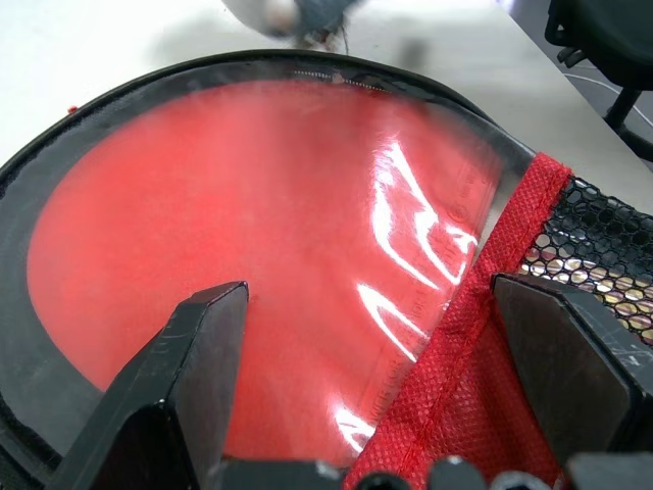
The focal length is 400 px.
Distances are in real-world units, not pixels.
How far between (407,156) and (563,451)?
96mm

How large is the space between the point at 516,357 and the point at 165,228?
0.355ft

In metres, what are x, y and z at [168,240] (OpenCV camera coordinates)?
(-0.050, -0.002, 0.128)

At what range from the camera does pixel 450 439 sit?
91 millimetres

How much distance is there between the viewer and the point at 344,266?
0.383 ft

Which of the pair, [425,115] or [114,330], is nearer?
[114,330]

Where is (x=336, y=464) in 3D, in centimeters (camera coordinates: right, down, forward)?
(0.2, 4.8, 8.8)

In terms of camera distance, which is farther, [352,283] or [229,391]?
[352,283]

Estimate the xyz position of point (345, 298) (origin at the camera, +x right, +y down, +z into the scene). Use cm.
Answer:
(0.5, 1.4, 11.0)

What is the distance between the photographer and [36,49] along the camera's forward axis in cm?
23.0

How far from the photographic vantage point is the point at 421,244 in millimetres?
120

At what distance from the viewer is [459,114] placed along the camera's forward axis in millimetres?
157

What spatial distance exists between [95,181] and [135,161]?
1.6cm

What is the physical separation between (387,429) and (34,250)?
0.379 ft

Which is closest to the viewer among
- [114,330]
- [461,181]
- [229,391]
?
[229,391]

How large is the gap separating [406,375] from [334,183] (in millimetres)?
69

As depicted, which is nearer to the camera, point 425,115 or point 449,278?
point 449,278

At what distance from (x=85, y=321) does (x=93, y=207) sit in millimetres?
45

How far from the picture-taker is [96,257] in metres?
0.12

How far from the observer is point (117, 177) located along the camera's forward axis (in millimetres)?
144

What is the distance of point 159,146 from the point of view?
157 millimetres

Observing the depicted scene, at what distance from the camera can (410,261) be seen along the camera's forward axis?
4.61 inches

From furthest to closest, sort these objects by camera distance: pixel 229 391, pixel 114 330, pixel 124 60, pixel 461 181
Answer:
1. pixel 124 60
2. pixel 461 181
3. pixel 114 330
4. pixel 229 391
